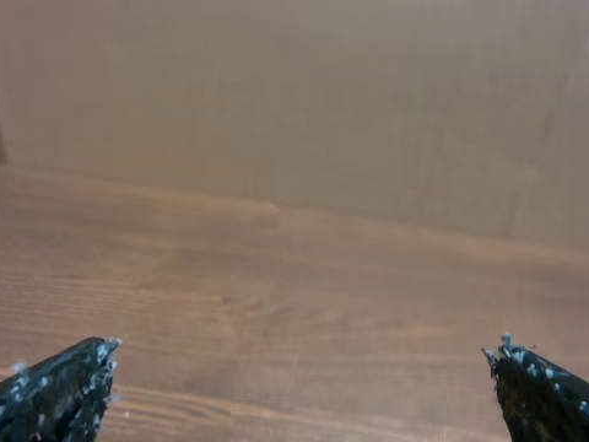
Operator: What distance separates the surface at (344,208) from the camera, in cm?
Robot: 63.8 centimeters
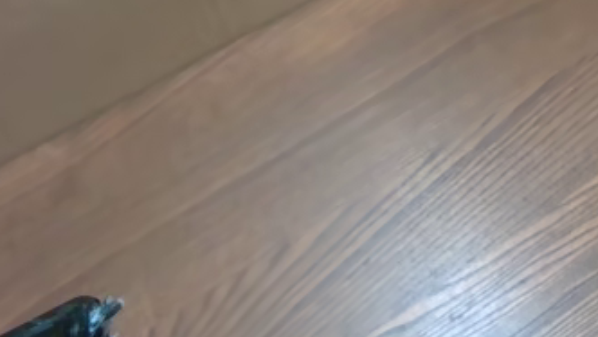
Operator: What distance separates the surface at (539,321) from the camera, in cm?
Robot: 51.9 centimeters
